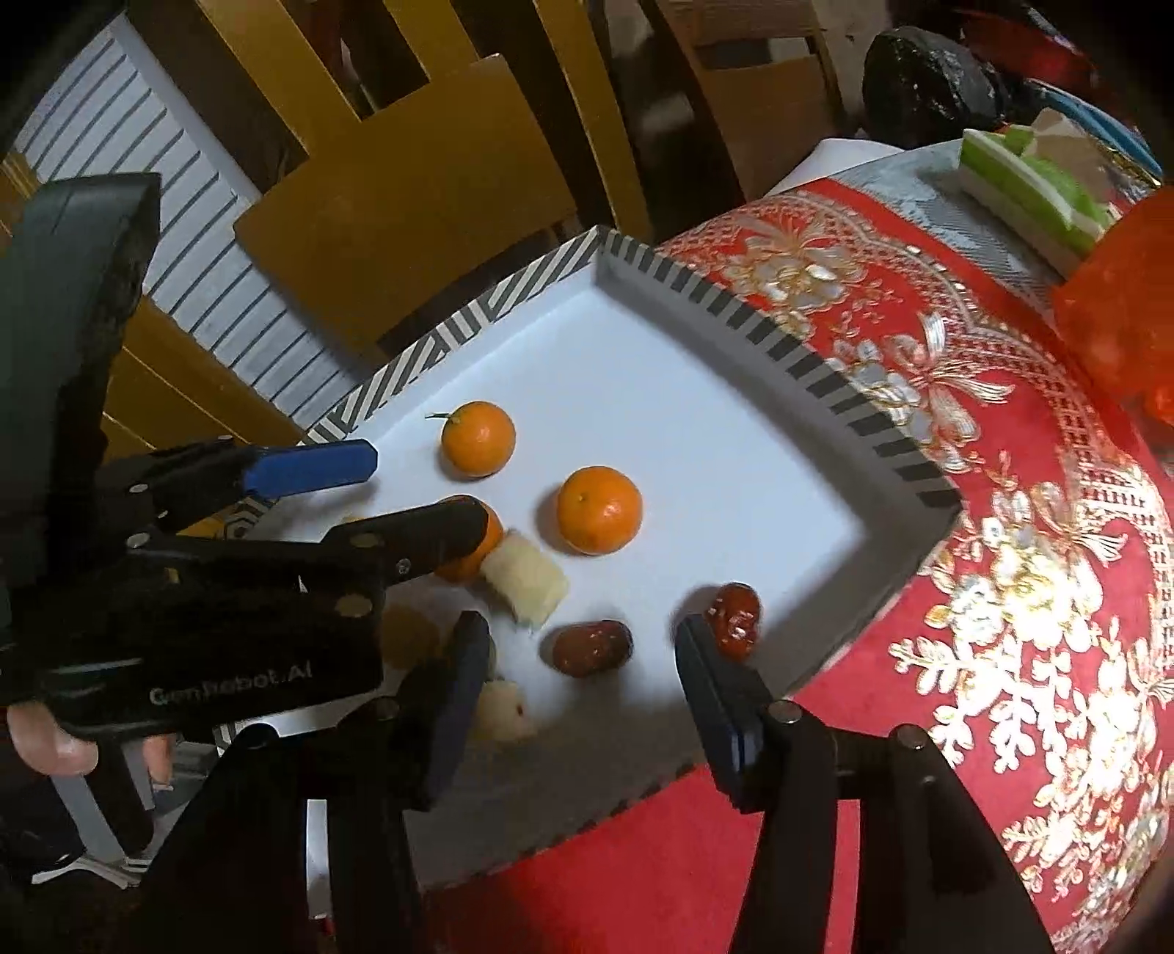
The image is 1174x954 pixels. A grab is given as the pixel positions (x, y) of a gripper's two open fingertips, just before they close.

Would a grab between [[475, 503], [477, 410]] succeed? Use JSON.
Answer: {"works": true}

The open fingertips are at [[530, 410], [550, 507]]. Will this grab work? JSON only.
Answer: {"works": false, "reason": "slips"}

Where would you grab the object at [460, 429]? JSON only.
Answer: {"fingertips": [[444, 491], [534, 412]]}

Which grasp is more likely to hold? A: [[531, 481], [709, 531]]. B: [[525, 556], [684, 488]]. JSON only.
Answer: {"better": "A", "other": "blocked"}

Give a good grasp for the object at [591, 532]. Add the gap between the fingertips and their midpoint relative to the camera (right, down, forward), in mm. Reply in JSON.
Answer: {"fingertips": [[546, 477], [670, 576]], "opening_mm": 67, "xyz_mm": [10, 6, 172]}

